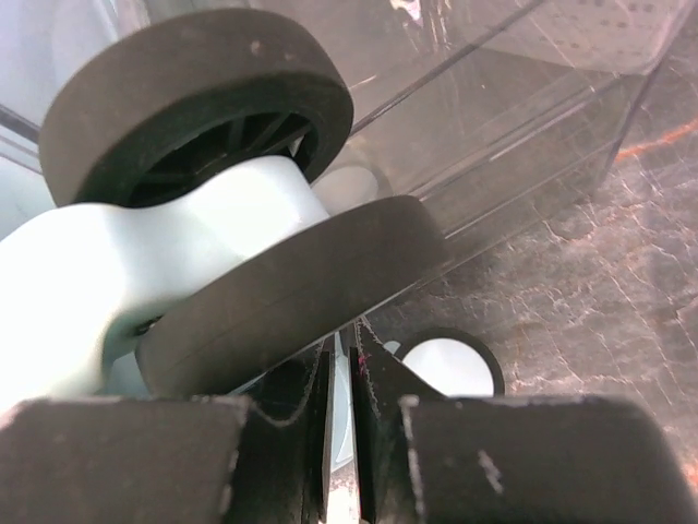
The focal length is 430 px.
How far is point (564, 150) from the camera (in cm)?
25.8
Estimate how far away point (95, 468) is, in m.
0.03
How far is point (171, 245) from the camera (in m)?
0.09
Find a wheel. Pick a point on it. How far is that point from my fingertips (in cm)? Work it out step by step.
Where the fingertips would meet: at (341, 322), depth ~ 14.9 cm
Wheel: at (295, 289), depth ~ 8.0 cm
Forward = object depth - fingertip depth = 8.0 - 14.9 = -6.9 cm
Right of the fingertips ~ -0.8 cm
Down from the fingertips ~ -1.6 cm
Straight-line distance = sqrt(forward**2 + right**2 + down**2) = sqrt((-6.9)**2 + (-0.8)**2 + (-1.6)**2) = 7.1 cm
